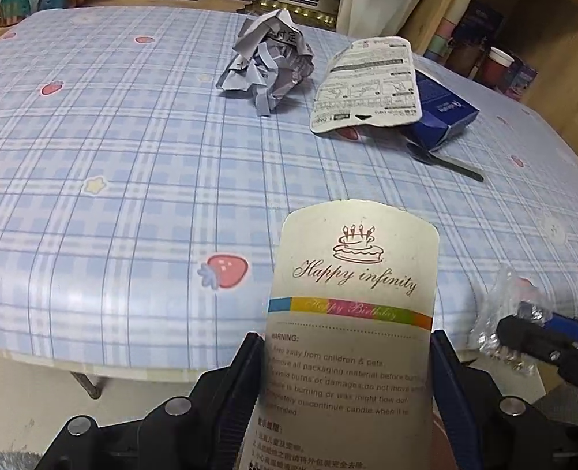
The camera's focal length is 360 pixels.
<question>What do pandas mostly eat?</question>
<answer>Pandas mostly eat bamboo.</answer>
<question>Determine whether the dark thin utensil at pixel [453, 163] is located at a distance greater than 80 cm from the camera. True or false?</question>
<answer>false</answer>
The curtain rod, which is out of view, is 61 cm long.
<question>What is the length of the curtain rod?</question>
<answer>The curtain rod is 61 cm long.</answer>
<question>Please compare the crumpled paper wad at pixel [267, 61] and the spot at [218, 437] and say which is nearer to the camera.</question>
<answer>the spot at [218, 437]</answer>
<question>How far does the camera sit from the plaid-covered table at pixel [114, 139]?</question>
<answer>25.9 cm</answer>
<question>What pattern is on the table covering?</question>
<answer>It has a blue and white plaid pattern with small printed shapes such as strawberries.</answer>
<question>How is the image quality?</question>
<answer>Slightly soft and grainy</answer>
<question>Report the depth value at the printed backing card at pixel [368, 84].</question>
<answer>34.4 cm</answer>
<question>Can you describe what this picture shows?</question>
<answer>A black gripper holds a cream-colored birthday candle package in front of a table with a blue and white plaid cover, where a crumpled paper, a white packet and a blue box are lying.</answer>
